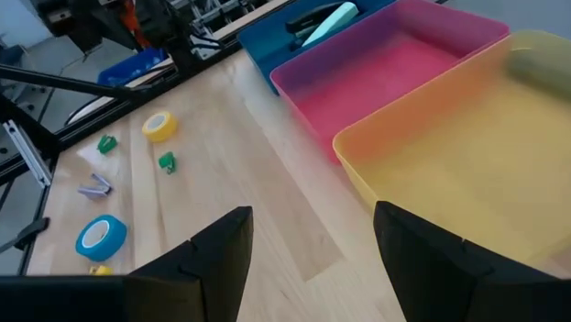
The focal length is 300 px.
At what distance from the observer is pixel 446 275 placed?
0.214ft

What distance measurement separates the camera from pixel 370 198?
27.8cm

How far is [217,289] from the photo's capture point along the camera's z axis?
67mm

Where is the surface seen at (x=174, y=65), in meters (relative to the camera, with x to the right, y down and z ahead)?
(-0.264, -0.227, 0.699)

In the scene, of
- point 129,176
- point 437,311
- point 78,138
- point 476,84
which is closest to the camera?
point 437,311

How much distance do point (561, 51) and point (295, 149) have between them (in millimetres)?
305

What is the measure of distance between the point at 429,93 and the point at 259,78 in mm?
340

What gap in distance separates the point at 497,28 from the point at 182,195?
0.46m

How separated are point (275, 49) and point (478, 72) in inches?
15.59

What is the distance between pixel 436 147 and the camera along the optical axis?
337mm

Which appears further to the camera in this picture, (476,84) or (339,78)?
(339,78)

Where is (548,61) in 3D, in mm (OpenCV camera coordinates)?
(281, -107, 314)

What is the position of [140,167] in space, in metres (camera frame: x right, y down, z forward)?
(-0.256, 0.011, 0.518)

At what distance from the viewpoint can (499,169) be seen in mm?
294

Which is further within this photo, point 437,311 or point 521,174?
point 521,174

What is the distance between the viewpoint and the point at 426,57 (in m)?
0.44

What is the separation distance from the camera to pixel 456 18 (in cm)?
39.4

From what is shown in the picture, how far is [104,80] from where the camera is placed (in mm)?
2221

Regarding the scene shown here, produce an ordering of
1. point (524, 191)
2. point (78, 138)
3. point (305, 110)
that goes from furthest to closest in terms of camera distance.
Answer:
point (78, 138) > point (305, 110) > point (524, 191)

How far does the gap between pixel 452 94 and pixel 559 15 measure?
0.948 ft

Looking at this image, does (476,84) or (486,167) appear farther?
(476,84)

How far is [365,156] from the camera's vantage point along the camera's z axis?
35.0 centimetres

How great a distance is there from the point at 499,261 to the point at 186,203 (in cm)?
40.5
